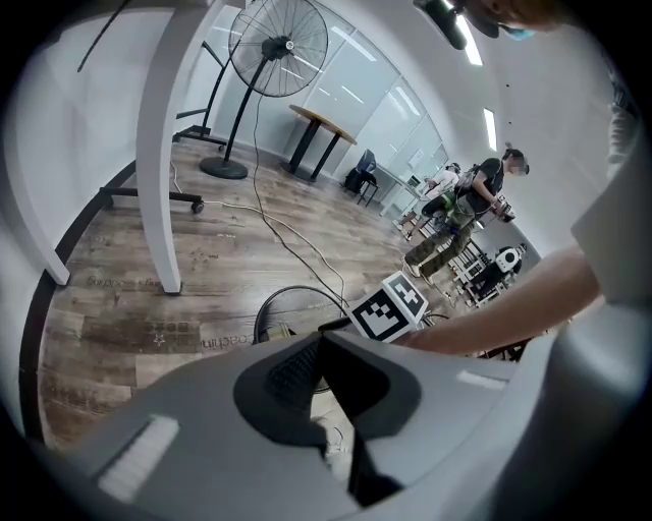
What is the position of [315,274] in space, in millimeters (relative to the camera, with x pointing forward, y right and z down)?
(819, -38, 85)

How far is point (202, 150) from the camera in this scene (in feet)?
3.667

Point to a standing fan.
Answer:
[277, 46]

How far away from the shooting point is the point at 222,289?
51.3cm

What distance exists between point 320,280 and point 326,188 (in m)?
1.720

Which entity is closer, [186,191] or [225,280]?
[225,280]

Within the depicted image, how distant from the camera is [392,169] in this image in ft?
10.465

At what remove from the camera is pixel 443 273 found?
9.129 ft

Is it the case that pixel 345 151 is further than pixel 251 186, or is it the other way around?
pixel 345 151

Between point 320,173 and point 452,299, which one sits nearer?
point 452,299

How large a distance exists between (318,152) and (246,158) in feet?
4.665

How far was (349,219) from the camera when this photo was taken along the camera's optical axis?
170.0 centimetres

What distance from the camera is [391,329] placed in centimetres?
16.4

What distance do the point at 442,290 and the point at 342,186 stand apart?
251.1cm

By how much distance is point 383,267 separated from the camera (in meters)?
1.326

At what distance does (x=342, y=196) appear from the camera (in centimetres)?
224.4

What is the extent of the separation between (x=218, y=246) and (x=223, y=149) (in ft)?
4.926

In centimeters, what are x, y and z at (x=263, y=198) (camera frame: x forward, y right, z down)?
(105.8, -43.8, -44.3)
